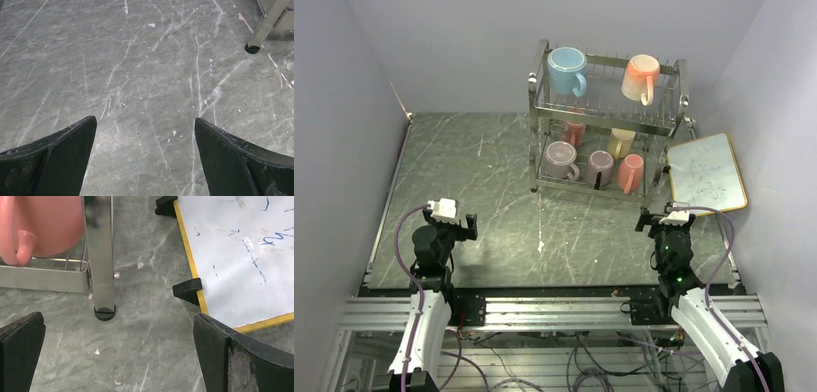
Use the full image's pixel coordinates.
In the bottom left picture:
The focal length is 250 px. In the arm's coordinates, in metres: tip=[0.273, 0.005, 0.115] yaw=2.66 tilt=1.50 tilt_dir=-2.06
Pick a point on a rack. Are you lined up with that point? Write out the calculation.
Rack: at (97, 218)
Spot straight below the gripper: (120, 372)
Gap right in the image ~ -0.018 m
Gap up in the image ~ 0.064 m
Image right, in the arm's axes = (cos(yaw), sin(yaw)) = (cos(2.66), sin(2.66)) = (-0.886, 0.463)
Image up, in the arm's axes = (-sin(yaw), cos(yaw)) = (-0.463, -0.886)
Move = gap right * image right + gap up * image up = -0.018 * (-0.886, 0.463) + 0.064 * (-0.463, -0.886) = (-0.014, -0.065) m
Goal = tip + move = (0.273, 0.005) + (-0.014, -0.065) = (0.259, -0.060) m
Distance to move = sqrt((-0.014)**2 + (-0.065)**2) = 0.066 m
Lined up (within 0.02 m)? 0.066 >= 0.02, so no
